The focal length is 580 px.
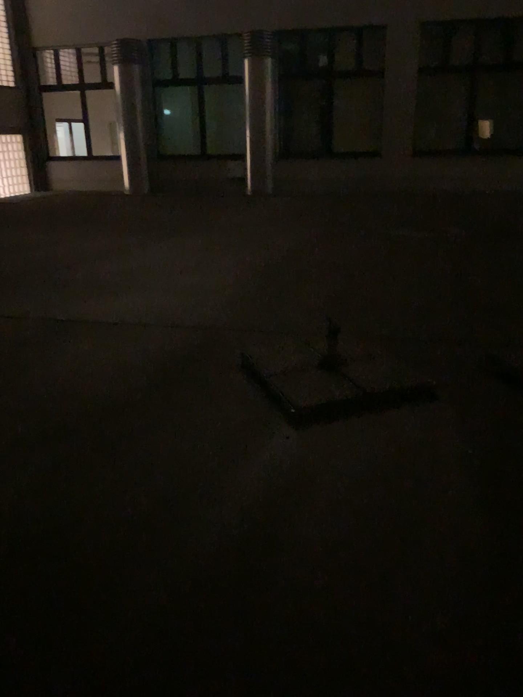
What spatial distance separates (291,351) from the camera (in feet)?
11.8

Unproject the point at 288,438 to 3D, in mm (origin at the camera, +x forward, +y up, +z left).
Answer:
(2801, -472, -137)

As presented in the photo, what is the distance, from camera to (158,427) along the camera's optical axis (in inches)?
115

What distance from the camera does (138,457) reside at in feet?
8.78

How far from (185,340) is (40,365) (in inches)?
37.7

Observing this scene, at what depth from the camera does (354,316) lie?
4.45m

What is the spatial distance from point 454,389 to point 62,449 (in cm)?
210

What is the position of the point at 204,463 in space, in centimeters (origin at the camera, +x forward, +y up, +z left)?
(262, -55, 25)

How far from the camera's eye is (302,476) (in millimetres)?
2496

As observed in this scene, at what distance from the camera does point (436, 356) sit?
145 inches

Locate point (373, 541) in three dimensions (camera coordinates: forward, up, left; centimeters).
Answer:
(210, -73, -41)

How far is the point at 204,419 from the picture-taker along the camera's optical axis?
118 inches

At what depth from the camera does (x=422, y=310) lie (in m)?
4.58

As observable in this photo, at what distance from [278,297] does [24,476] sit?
2.87m

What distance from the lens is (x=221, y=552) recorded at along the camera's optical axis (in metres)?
2.07

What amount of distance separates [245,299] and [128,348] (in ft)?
4.33
